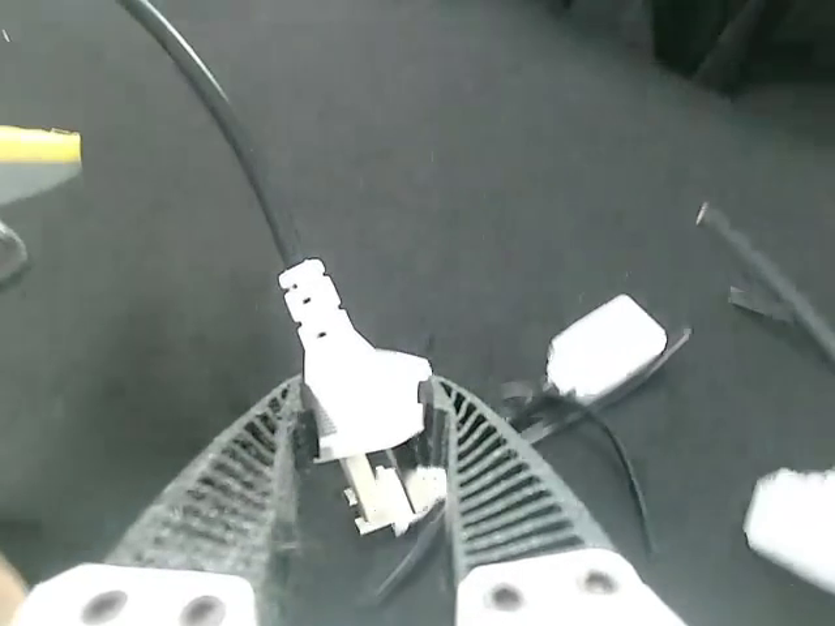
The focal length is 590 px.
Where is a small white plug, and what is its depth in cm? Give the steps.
Location: (607, 346)
Endpoints: (552, 384), (651, 317)
Size in pixels = √((651 - 552)² + (384 - 317)²) = 120 px
Physical size ≈ 5.6 cm
Distance = focal length · physical size / size in pixels = 590 · 5.6 / 120 = 27.5 cm
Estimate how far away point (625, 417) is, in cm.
27.5
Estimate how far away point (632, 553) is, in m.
0.243
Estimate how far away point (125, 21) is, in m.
0.425
